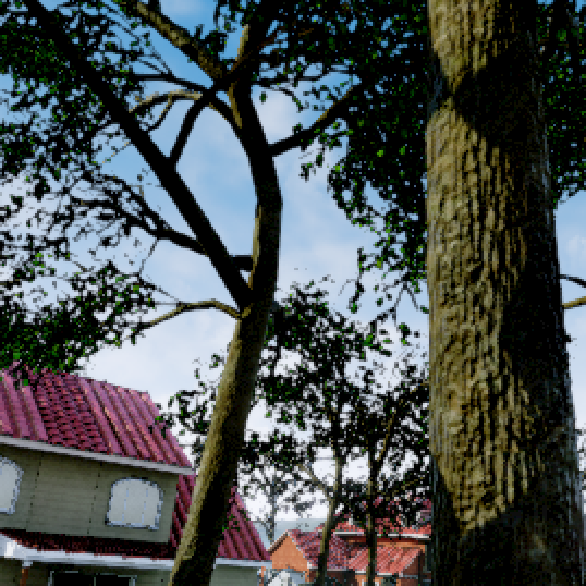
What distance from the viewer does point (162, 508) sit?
24.9m

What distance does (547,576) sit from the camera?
3.24 m

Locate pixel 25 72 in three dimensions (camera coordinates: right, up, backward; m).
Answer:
(-4.68, 3.84, -13.05)

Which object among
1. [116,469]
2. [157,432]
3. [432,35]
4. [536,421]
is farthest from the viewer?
[157,432]

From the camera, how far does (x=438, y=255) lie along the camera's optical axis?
4091 millimetres

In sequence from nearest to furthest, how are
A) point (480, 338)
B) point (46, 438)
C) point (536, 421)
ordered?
point (536, 421)
point (480, 338)
point (46, 438)

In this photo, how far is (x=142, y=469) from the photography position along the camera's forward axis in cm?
2475

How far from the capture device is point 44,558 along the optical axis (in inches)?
750

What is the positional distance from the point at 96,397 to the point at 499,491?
2557 cm

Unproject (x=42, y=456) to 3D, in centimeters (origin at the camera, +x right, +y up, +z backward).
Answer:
(-794, -532, -2270)

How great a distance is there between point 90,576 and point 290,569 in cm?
3451

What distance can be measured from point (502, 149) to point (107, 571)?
75.0 feet

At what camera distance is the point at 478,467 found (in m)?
3.53

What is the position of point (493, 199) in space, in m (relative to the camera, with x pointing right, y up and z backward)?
(1.15, 0.52, -3.94)

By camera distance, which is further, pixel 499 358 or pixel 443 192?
pixel 443 192

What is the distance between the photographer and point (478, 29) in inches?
169

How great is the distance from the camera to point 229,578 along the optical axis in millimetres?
27193

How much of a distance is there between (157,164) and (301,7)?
3657 millimetres

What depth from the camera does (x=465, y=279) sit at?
3.86m

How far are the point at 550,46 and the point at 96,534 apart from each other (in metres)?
19.8

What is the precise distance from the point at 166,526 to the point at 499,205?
76.8 ft

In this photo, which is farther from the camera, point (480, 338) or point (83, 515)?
point (83, 515)

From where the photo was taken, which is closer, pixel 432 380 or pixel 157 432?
pixel 432 380
